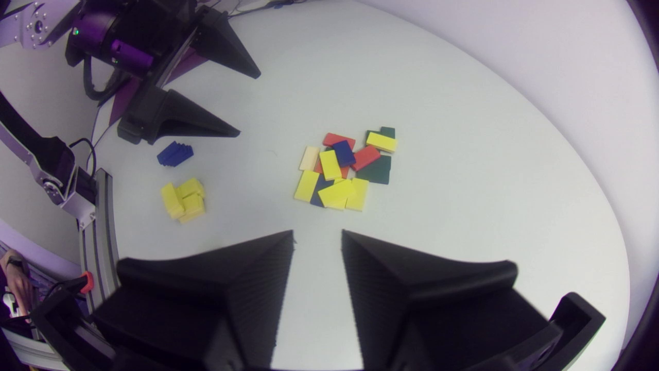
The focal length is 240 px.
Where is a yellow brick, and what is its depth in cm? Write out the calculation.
Position in the image: (385, 143)
Opposite edges: (368, 137), (396, 147)
Size in pixels = √((396 − 368)² + (147 − 137)²) = 30 px
Actual size ≈ 4.2 cm
Depth = focal length × actual size / size in pixels = 240 × 4.2 / 30 = 33.6 cm
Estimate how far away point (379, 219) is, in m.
0.271
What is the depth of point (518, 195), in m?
0.265
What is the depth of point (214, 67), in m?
0.492
